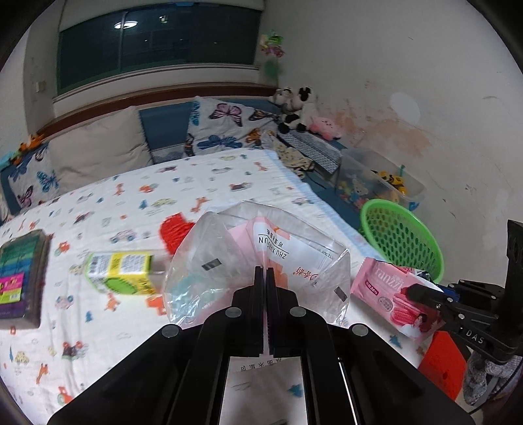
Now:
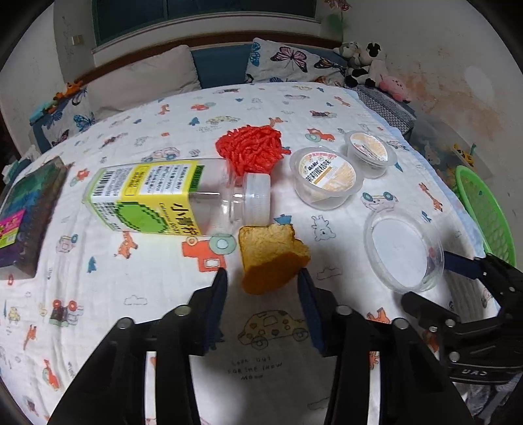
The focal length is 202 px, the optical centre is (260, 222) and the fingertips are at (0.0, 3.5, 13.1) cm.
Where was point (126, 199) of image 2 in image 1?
[111, 276]
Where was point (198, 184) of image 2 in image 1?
[151, 265]
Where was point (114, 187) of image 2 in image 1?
[102, 268]
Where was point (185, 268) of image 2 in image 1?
[151, 314]
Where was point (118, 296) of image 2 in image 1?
[112, 334]
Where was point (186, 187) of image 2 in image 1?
[145, 269]
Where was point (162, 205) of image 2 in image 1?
[133, 279]
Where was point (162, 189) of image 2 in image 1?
[132, 270]
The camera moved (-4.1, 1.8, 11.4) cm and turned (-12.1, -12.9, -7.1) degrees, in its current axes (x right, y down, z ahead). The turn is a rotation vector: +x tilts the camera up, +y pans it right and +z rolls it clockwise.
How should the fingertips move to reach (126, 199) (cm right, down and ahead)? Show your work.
Match in image 1: (111, 276)
Lens distortion: too large to triangulate
Depth ≈ 12.3 cm
Right of the camera ≈ -9.9 cm
Down from the camera ≈ -1.6 cm
From the fingertips = (right, down, depth) − fingertips = (-9.9, -1.6, 12.3) − (0.0, 3.5, 13.1) = (-9.9, -5.1, -0.8) cm
If I closed now, would that point be between the fingertips? no
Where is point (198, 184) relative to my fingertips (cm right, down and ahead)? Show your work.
Match in image 1: (151, 265)
Lens distortion: too large to triangulate
Depth ≈ 12.6 cm
Right of the camera ≈ -4.1 cm
Down from the camera ≈ -2.4 cm
From the fingertips = (right, down, depth) − fingertips = (-4.1, -2.4, 12.6) − (0.0, 3.5, 13.1) = (-4.1, -5.9, -0.5) cm
If I closed now, would that point be between the fingertips? no
